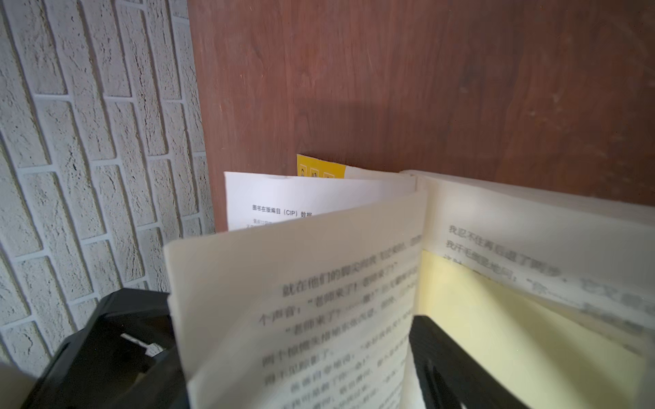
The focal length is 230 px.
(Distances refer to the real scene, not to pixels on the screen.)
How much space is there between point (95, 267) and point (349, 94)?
648mm

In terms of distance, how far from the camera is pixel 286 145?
0.252 meters

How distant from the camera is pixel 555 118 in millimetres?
93

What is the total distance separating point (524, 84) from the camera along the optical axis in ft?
0.324

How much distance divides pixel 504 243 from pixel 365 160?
9.5 centimetres

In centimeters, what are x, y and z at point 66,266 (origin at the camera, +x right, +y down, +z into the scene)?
(-52.1, 12.7, 47.5)

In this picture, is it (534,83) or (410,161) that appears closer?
(534,83)

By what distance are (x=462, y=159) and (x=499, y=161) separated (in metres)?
0.016

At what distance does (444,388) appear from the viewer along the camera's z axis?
80 mm

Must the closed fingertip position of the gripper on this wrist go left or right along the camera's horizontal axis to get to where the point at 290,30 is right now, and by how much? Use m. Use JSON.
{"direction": "left", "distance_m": 0.025}

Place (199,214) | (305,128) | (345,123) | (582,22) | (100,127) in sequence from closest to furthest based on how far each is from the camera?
(582,22) → (345,123) → (305,128) → (100,127) → (199,214)

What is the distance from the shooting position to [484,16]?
10.5 centimetres

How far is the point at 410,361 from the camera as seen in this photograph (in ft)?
0.468

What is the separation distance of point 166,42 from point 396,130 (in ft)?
1.910

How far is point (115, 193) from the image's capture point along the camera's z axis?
0.497 meters

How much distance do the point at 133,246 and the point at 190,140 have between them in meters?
0.267

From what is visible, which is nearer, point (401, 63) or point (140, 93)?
point (401, 63)

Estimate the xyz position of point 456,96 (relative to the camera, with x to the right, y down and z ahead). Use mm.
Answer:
(73, -50, 119)

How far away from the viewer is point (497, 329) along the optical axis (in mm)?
111

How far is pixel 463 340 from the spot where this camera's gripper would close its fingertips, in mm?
87

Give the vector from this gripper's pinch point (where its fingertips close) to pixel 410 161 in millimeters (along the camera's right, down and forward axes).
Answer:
(58, -74, 49)

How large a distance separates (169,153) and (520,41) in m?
0.623

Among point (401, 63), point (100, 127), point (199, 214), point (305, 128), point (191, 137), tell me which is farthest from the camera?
point (199, 214)

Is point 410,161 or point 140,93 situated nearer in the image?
point 410,161

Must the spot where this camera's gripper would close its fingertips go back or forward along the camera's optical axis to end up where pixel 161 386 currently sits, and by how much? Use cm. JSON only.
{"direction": "back", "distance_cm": 3.2}

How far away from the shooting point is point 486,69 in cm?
10.8

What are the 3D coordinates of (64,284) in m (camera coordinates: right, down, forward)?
(-0.530, 0.165, 0.481)
